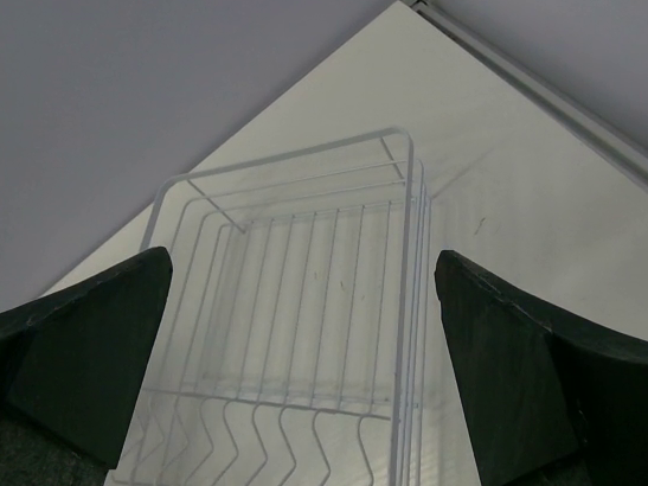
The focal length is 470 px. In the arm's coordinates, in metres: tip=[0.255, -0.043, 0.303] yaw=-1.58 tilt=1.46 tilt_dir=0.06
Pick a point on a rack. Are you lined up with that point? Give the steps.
Rack: at (286, 373)
Spot straight below the gripper: (509, 400)
Error right in the picture ~ -0.207 m
Error up in the picture ~ 0.041 m
Picture right, in the arm's axes = (cos(yaw), sin(yaw)) = (cos(-1.58), sin(-1.58)) = (-0.009, -1.000)
Picture up, in the arm's axes = (-sin(yaw), cos(yaw)) = (1.000, -0.009)
Move = error right * picture right + error up * picture up = -0.207 * (-0.009, -1.000) + 0.041 * (1.000, -0.009) = (0.043, 0.207) m
New position = tip + move = (0.255, -0.043) + (0.043, 0.207) = (0.298, 0.164) m
Length of the move = sqrt(0.043**2 + 0.207**2) = 0.211 m
Lined up (within 0.02 m)? 0.211 >= 0.02, so no
